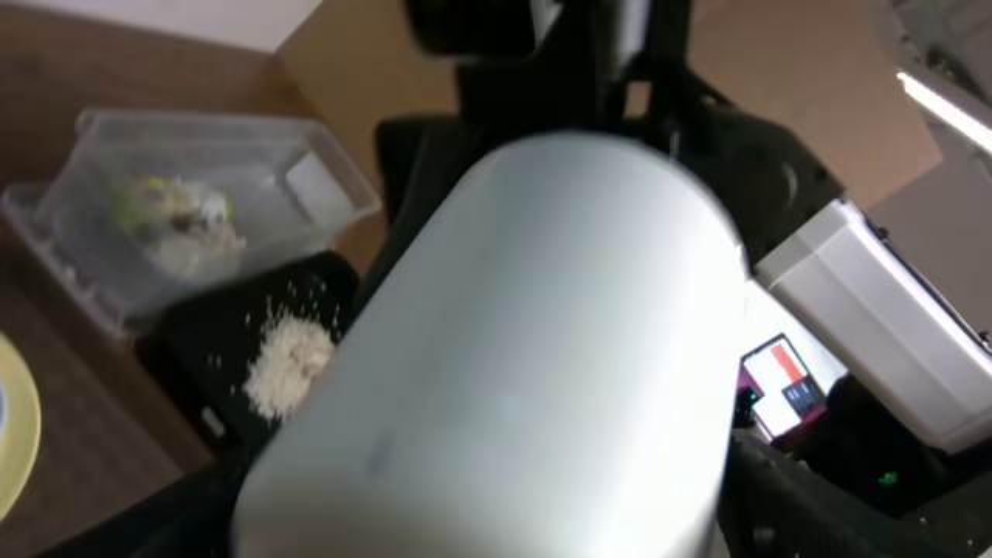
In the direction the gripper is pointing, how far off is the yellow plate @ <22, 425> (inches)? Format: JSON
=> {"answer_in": 5.9}
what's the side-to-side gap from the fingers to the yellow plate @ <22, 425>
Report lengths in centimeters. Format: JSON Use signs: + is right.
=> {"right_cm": -27.6}
